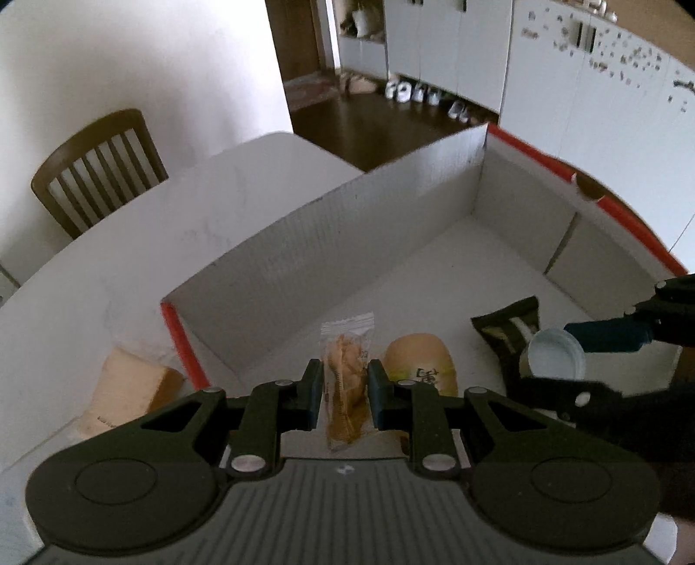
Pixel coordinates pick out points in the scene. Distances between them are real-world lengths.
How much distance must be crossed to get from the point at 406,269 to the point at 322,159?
207 millimetres

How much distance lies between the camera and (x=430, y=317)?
9.99 inches

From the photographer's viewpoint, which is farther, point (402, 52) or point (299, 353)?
point (402, 52)

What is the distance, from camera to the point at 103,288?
1.032 feet

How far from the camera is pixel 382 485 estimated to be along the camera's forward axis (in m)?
0.053

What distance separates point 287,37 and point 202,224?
268.4 cm

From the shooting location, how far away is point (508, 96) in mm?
1395

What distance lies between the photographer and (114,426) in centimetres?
19.5

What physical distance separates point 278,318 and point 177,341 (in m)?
0.097

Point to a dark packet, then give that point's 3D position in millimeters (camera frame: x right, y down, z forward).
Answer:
(508, 326), at (116, 27, 211)

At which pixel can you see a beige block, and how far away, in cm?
(130, 391), 21.2 cm

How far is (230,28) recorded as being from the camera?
0.754m

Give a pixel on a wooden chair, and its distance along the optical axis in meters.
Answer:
(95,170), 0.784 meters

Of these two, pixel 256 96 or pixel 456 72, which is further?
pixel 456 72

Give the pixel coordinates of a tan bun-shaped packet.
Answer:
[419,363]

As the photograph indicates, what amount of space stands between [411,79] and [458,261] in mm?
2285

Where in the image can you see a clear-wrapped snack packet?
(347, 383)

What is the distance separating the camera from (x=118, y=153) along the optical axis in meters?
0.787

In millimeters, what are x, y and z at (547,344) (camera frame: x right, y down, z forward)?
(137, 38, 188)

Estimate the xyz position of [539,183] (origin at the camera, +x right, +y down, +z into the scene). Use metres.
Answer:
(0.156, -0.085, 0.218)

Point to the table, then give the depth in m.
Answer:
(130, 260), 0.335 m

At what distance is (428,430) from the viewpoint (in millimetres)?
73

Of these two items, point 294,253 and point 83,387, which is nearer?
point 294,253
